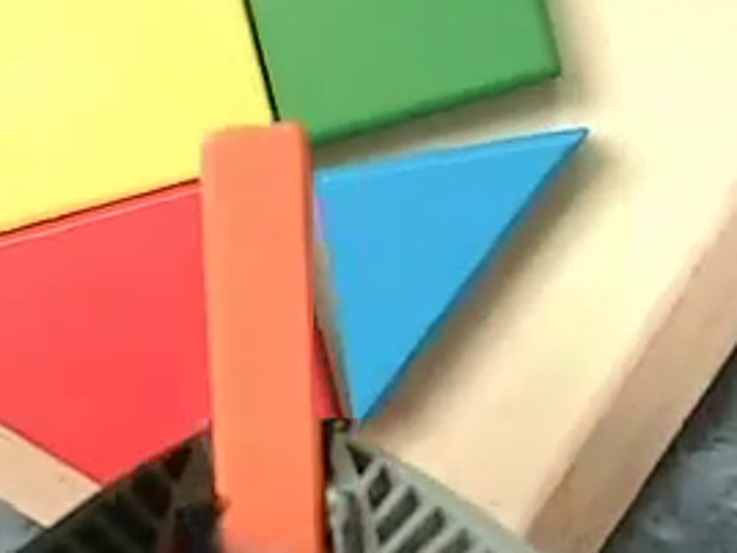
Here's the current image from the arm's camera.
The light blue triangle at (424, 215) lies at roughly 15.7 cm from the camera.
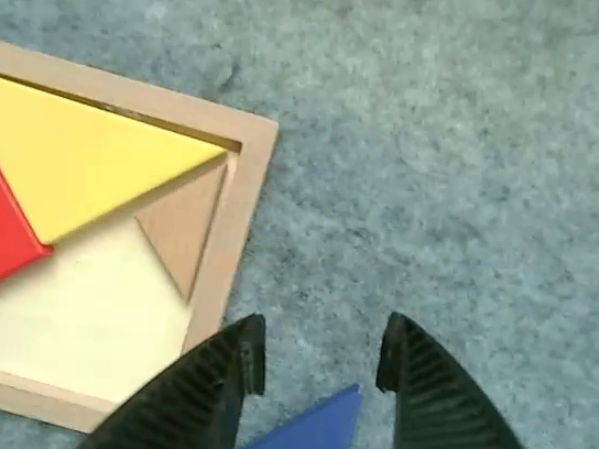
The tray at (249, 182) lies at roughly 16.3 cm from the camera.
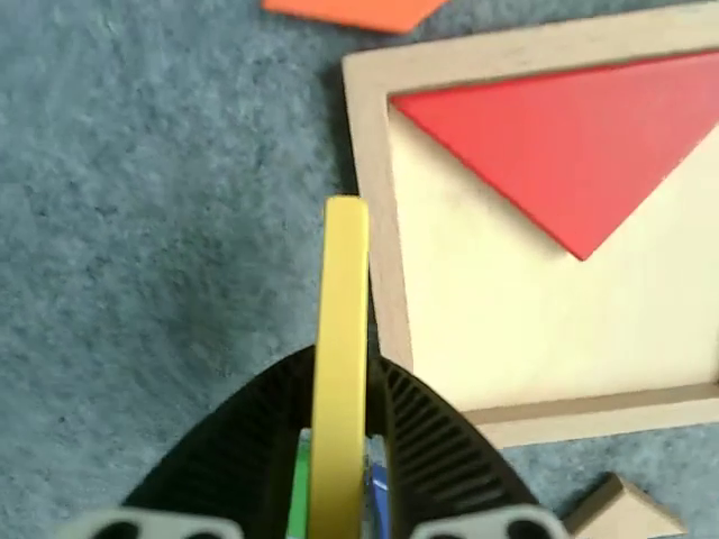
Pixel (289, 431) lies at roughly 9.8 cm from the camera.
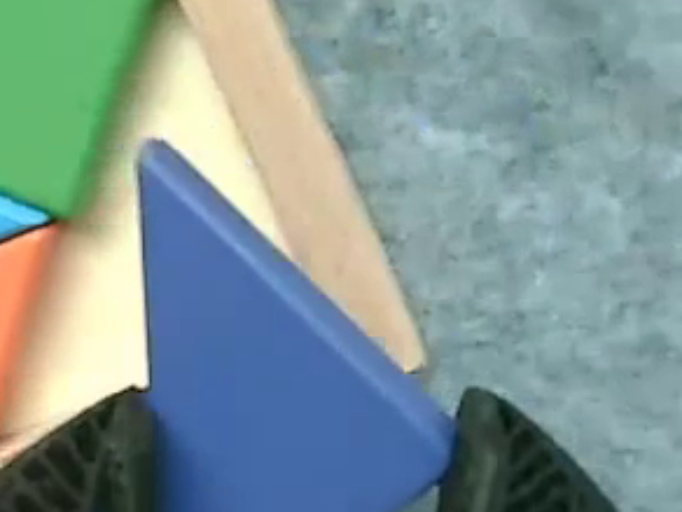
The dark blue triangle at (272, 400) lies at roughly 11.8 cm from the camera.
